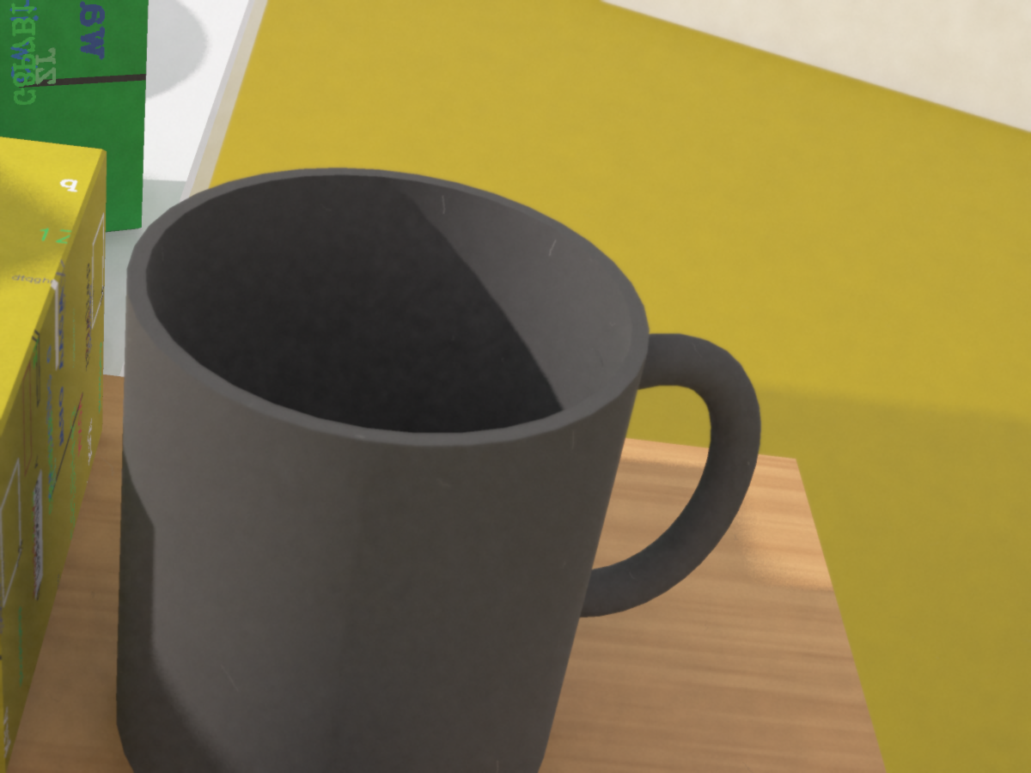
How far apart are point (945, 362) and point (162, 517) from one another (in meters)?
1.944

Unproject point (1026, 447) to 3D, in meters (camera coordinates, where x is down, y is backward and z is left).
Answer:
(0.077, -1.931, -0.652)

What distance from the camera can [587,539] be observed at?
0.259 meters

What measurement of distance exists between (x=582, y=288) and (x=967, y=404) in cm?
180.9

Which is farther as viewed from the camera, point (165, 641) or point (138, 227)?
point (138, 227)

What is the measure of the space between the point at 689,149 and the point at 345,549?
2.350m

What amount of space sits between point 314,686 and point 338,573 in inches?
0.99

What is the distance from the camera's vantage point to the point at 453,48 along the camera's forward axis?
2.716 meters

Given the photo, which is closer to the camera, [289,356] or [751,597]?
[289,356]

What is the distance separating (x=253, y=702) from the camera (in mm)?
252

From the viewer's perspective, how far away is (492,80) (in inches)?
103.39

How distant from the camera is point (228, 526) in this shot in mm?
235

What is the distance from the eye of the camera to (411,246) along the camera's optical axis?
29.7 cm

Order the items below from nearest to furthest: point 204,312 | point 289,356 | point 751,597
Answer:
point 204,312 → point 289,356 → point 751,597

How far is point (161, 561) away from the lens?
0.250 meters

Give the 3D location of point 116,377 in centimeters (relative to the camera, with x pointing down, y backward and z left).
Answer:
(-0.2, -38.9, 10.3)

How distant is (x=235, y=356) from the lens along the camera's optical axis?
29.7 cm

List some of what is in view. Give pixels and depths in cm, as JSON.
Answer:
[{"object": "mug", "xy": [378, 538], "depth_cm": 22.9}]
